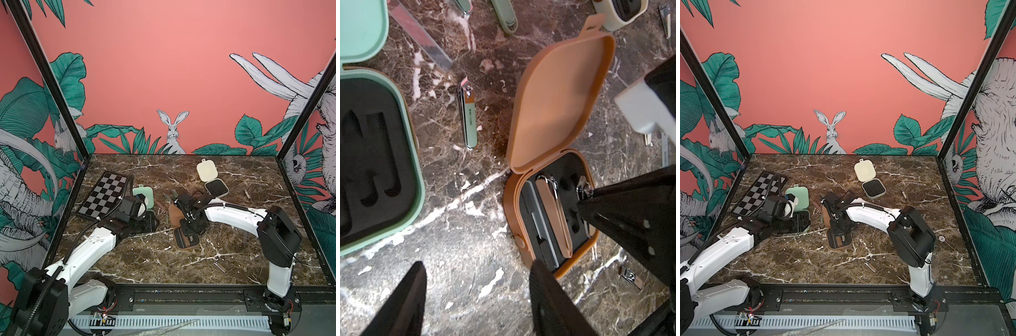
distance left right from fingers to the mint case @ (x=419, y=188)?

42 mm left

Question for the scene: gripper goes 40 mm ahead in its facing direction — is the mint case @ (x=419, y=188) still beyond it? Write 1 for yes and 0 for no.

1

